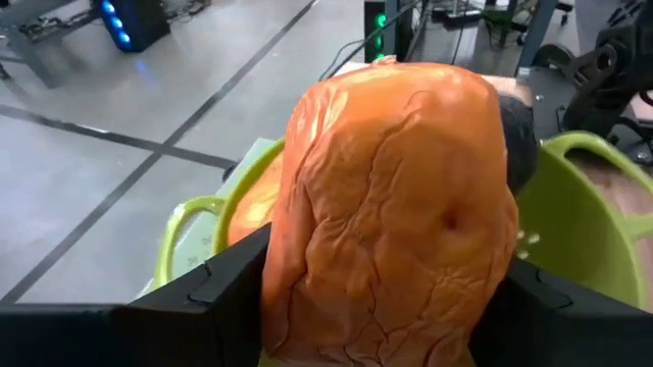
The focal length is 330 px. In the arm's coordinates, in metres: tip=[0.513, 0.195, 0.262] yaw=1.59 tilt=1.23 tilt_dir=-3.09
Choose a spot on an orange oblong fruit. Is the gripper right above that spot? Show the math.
Orange oblong fruit: pixel (398, 194)
Where the gripper would land: (359, 243)
Error right in the picture ~ 0.008 m
Error up in the picture ~ -0.023 m (measured in the arm's xy plane; from this camera angle, the point appears above the landing spot)
Picture right, in the arm's axes = (cos(yaw), sin(yaw)) = (cos(1.59), sin(1.59)) = (-0.019, 1.000)
Picture up, in the arm's axes = (-sin(yaw), cos(yaw)) = (-1.000, -0.019)
Move = error right * picture right + error up * picture up = 0.008 * (-0.019, 1.000) + (-0.023) * (-1.000, -0.019) = (0.023, 0.008) m
Target = tip + move = (0.513, 0.195) + (0.023, 0.008) = (0.536, 0.203) m
Distance to move = sqrt(0.023**2 + 0.008**2) = 0.024 m
Lined up (within 0.02 m)? 0.024 >= 0.02, so no
